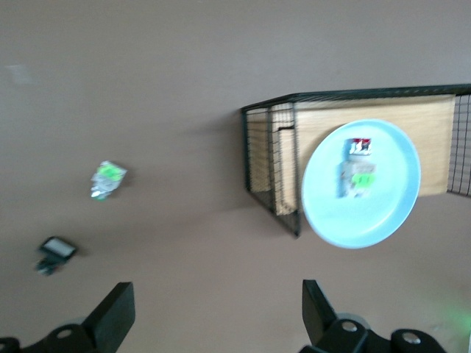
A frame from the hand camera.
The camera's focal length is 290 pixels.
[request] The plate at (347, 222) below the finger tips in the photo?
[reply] no
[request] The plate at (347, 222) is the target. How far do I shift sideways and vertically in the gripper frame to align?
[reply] right by 17.0 centimetres / down by 2.2 centimetres
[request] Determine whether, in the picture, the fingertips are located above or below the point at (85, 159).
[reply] below
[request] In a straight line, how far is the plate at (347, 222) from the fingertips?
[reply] 30.3 centimetres
